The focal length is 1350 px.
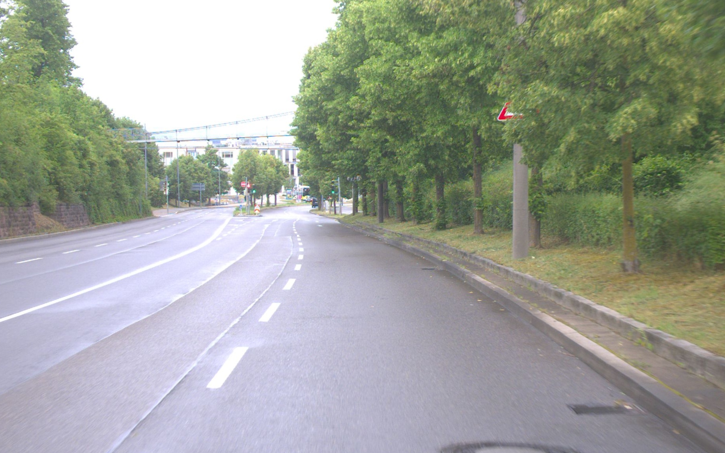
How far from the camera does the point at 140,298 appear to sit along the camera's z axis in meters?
20.4

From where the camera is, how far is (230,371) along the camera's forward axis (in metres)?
12.0

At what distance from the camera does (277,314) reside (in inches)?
695

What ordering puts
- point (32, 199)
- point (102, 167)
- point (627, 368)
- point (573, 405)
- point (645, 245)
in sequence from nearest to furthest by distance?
point (573, 405) → point (627, 368) → point (645, 245) → point (32, 199) → point (102, 167)

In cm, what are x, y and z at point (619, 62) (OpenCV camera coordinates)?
(310, -197, 1626)

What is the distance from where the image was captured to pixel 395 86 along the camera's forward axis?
35.8 metres

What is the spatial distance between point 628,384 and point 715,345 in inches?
34.1

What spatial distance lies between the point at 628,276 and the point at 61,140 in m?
50.6

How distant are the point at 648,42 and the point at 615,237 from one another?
26.6 ft

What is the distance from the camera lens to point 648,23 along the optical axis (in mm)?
15720

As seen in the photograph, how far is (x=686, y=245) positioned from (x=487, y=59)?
785cm

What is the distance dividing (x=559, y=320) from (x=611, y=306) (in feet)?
2.22

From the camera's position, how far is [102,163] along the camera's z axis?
246ft

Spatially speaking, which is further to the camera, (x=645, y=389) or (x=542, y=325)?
(x=542, y=325)

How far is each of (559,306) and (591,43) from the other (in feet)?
11.3

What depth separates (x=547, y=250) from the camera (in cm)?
2721

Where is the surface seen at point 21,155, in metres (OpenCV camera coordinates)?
(-12.14, -2.53, 48.15)

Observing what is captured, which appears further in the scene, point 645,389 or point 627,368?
point 627,368

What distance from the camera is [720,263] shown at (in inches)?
661

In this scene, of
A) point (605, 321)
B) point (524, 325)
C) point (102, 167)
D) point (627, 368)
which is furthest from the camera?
point (102, 167)

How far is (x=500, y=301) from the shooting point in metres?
20.1

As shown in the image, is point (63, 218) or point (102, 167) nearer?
point (63, 218)

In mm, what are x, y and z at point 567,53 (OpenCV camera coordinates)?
(2821, -2373, 18593)
